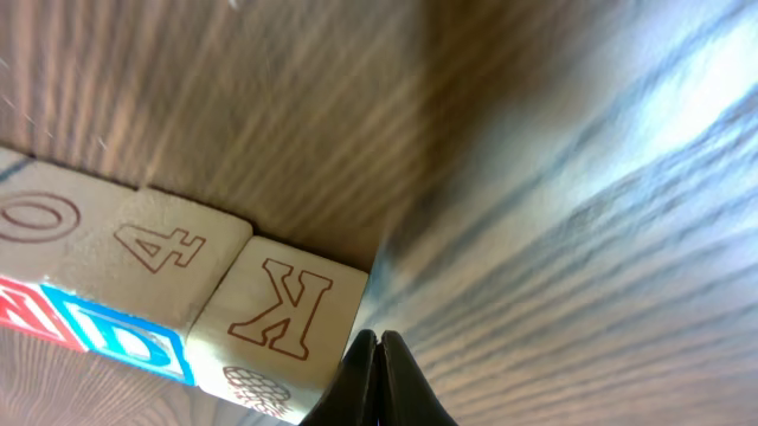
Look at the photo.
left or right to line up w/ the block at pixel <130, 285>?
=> left
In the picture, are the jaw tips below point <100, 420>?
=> no
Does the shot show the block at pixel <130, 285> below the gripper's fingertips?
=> no
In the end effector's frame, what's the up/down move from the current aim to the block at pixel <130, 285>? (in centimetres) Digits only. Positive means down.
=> -2.3
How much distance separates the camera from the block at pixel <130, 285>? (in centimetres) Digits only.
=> 8.1
